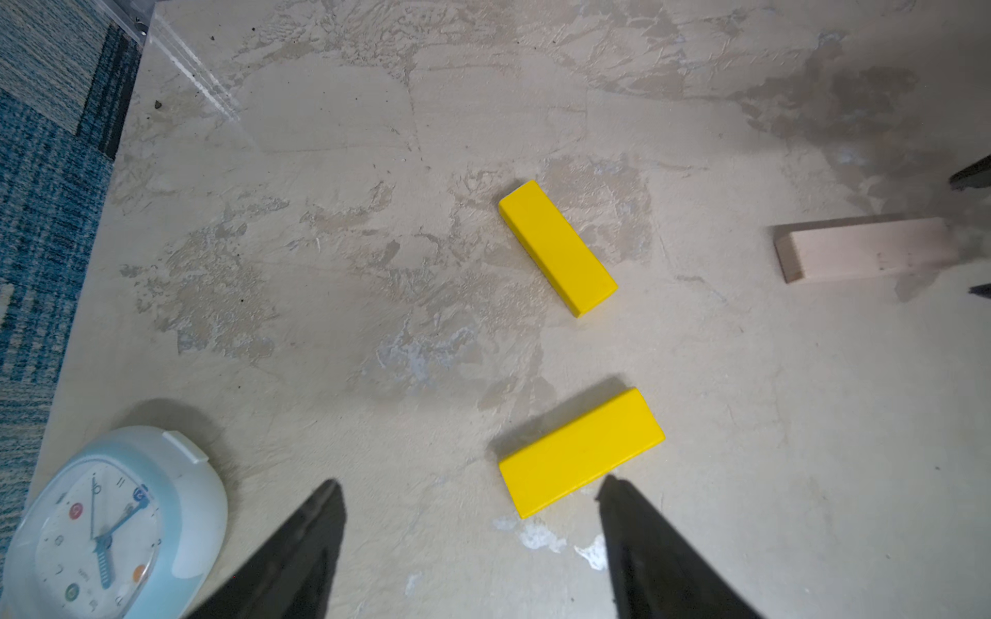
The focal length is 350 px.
1. Can you estimate how long the yellow block seen at x=617, y=430 is?
1. 27 mm
2. 165 mm
3. 49 mm
4. 90 mm
4.
2. So how far away from us is the yellow block seen at x=617, y=430 in this picture?
1. 340 mm
2. 114 mm
3. 197 mm
4. 66 mm
3.
